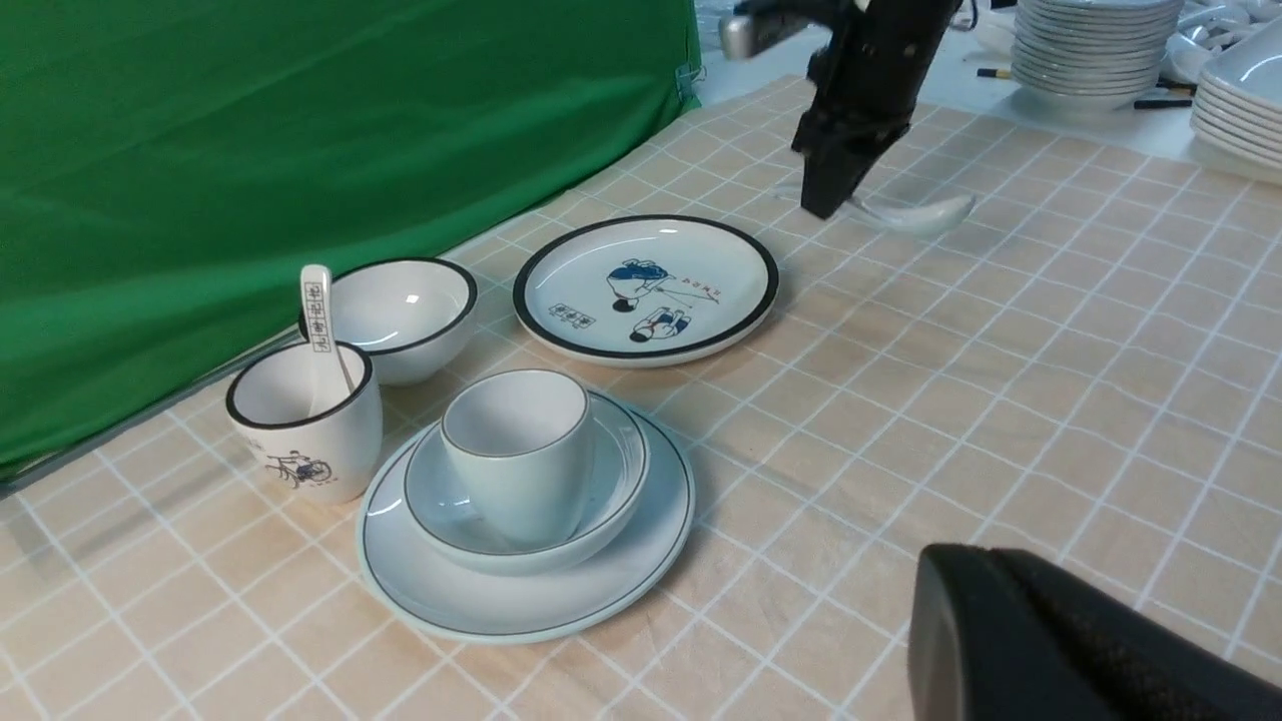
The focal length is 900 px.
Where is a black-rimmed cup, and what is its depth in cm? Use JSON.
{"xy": [313, 449], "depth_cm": 47.0}
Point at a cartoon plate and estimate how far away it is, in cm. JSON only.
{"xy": [647, 288], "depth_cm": 66.8}
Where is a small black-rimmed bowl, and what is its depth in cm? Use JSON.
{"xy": [403, 301], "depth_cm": 62.0}
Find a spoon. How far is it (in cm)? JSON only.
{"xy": [332, 379], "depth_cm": 51.5}
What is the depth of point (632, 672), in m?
0.420
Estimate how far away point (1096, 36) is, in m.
0.798
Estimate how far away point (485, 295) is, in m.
0.686
